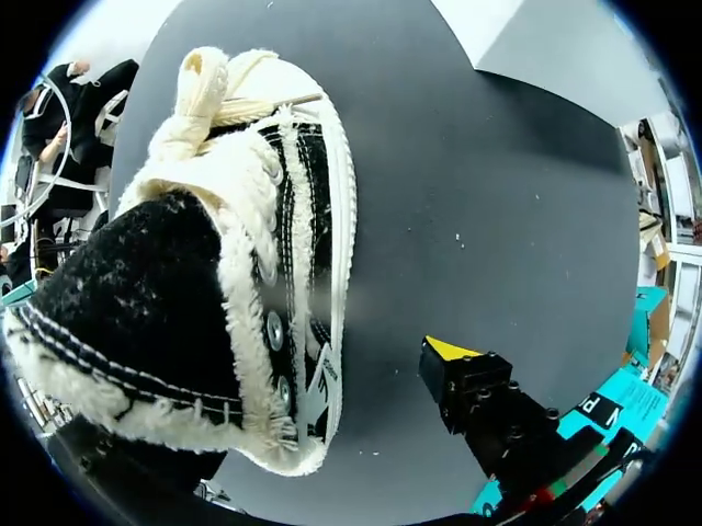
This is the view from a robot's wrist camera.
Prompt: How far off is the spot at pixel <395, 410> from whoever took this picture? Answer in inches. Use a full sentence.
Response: From the lens, the spot at pixel <395, 410> is about 5.7 inches away.

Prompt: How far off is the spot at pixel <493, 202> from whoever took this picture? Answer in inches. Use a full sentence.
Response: From the lens, the spot at pixel <493, 202> is about 5.1 inches away.

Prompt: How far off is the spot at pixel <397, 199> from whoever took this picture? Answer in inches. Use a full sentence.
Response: From the lens, the spot at pixel <397, 199> is about 5.2 inches away.

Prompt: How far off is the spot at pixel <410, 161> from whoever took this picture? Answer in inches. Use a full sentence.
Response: From the lens, the spot at pixel <410, 161> is about 5.1 inches away.

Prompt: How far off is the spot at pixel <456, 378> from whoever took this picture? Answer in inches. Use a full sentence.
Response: From the lens, the spot at pixel <456, 378> is about 2.7 inches away.

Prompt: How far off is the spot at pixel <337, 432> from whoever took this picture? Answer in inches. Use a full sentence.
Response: From the lens, the spot at pixel <337, 432> is about 5.9 inches away.

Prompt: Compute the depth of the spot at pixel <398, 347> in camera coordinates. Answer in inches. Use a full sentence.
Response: In camera coordinates, the spot at pixel <398, 347> has a depth of 5.5 inches.

